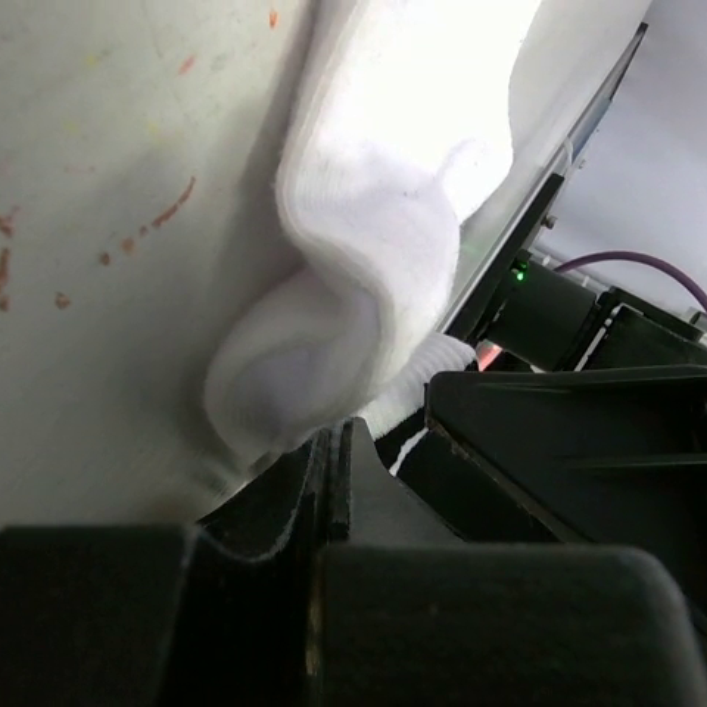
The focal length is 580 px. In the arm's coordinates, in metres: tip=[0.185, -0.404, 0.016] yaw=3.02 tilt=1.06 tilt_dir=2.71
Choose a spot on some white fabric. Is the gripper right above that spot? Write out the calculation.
White fabric: pixel (398, 148)
Going straight down, the gripper lands at: (338, 425)
Offset right in the image ≈ 0.030 m
Offset up in the image ≈ 0.068 m
Image right, in the arm's axes = (cos(yaw), sin(yaw)) = (cos(3.02), sin(3.02)) = (-0.993, 0.121)
Image up, in the arm's axes = (-sin(yaw), cos(yaw)) = (-0.121, -0.993)
Move = offset right × image right + offset up × image up = 0.030 × (-0.993, 0.121) + 0.068 × (-0.121, -0.993) = (-0.038, -0.064) m
New position = tip + move = (0.185, -0.404) + (-0.038, -0.064) = (0.147, -0.468) m
Length of the move = √((-0.038)² + (-0.064)²) = 0.074 m
Lined up (within 0.02 m)? 0.074 ≥ 0.02, so no
